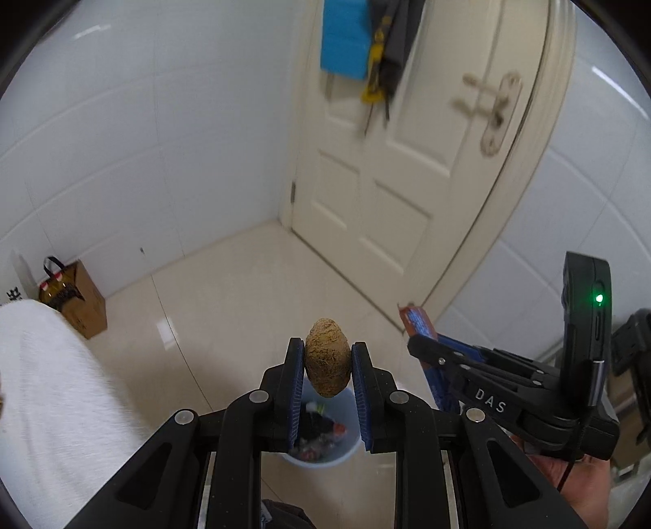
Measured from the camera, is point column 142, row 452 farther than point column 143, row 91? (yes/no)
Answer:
no
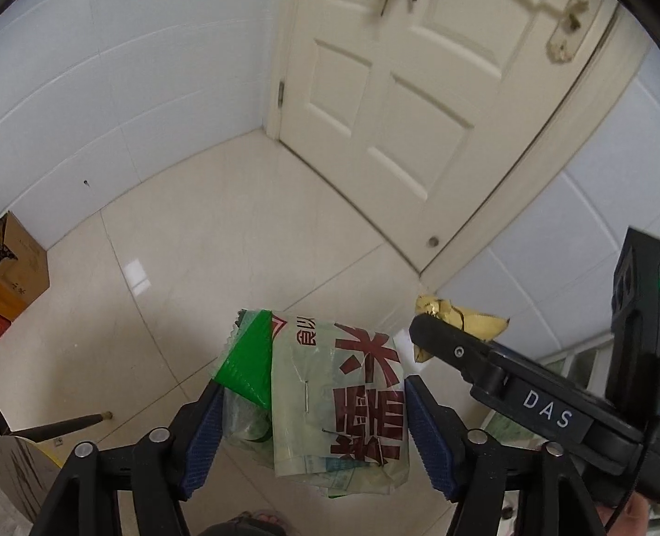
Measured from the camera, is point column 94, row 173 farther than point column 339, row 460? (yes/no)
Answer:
yes
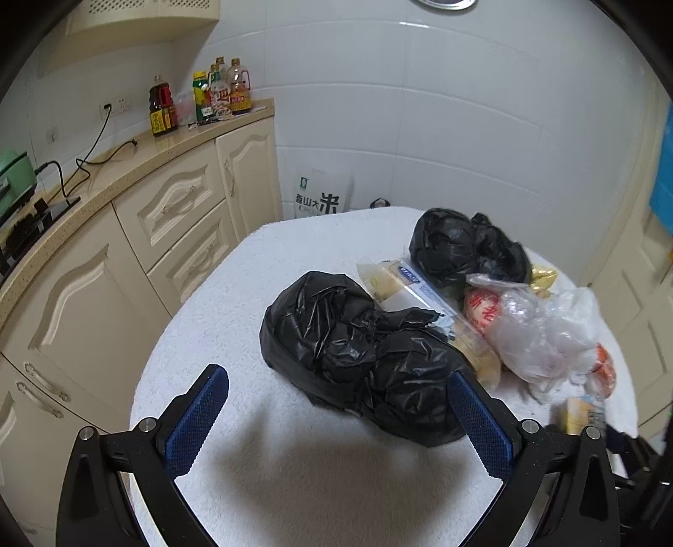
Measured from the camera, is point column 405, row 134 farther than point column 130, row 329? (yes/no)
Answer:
yes
